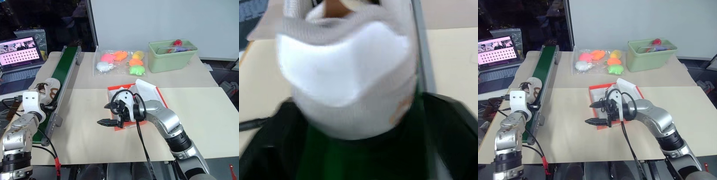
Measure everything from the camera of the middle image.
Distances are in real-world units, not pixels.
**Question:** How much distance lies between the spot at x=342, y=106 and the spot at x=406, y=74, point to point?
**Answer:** approx. 2.5 centimetres

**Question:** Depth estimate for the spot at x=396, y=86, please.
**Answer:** approx. 6.3 centimetres

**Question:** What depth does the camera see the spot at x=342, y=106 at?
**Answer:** approx. 6.3 centimetres

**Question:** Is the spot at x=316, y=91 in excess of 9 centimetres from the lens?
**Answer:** no

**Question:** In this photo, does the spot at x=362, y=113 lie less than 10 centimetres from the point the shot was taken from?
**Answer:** yes

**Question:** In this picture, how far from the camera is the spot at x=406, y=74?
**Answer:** approx. 6.3 centimetres

